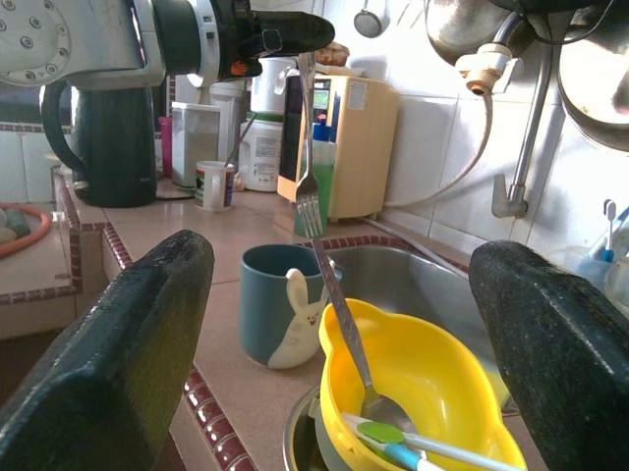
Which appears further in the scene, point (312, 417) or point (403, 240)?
point (403, 240)

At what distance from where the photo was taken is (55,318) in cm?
66.1

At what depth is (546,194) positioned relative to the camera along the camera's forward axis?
62.6cm

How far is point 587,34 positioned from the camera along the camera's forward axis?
50.6 centimetres

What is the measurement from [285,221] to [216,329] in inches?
16.60

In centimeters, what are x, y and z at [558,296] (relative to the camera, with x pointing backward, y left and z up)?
(-6.6, -4.1, -1.1)

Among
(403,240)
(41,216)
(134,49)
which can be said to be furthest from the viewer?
(41,216)

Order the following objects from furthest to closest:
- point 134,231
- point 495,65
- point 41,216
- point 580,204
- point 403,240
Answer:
point 41,216, point 403,240, point 134,231, point 580,204, point 495,65

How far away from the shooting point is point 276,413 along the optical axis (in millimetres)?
305

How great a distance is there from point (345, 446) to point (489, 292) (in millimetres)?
163

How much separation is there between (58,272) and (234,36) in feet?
2.09

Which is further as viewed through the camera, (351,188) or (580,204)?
(351,188)

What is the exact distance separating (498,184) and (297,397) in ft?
1.53

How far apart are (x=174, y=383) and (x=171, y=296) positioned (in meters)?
0.02

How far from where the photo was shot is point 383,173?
84.8cm

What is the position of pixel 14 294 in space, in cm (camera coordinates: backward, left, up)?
(-62.6, 48.2, -10.3)

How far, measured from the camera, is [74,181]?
0.75 metres

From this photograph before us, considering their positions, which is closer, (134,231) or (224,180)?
(134,231)

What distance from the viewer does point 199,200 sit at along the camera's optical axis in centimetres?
82.4

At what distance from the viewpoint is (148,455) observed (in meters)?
0.07

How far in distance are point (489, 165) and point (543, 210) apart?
0.12 meters

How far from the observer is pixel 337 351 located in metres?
0.26

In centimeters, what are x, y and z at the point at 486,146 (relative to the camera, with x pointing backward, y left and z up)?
(-69.9, -30.7, 15.0)
